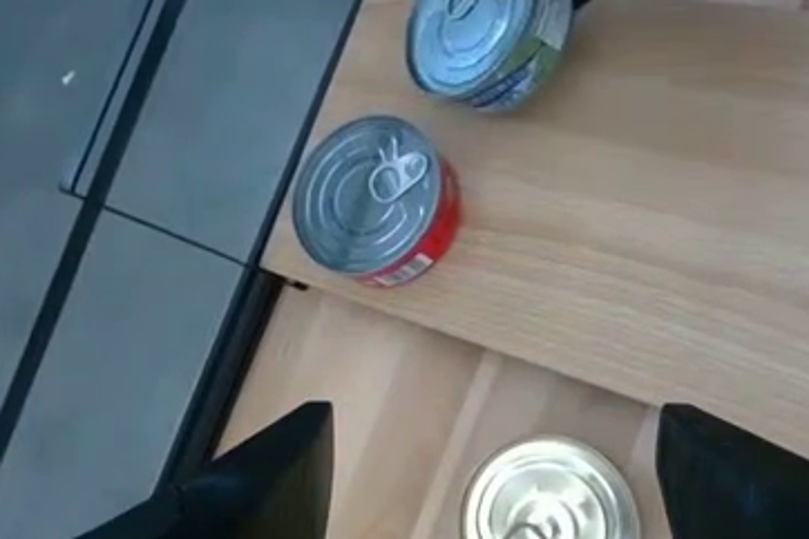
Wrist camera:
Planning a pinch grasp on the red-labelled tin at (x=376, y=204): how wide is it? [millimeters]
88 millimeters

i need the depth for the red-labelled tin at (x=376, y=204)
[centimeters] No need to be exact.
37 centimeters

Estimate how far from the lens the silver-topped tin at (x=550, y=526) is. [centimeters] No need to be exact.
34 centimeters

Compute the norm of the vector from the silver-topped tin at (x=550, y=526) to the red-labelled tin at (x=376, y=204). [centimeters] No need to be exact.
18 centimeters

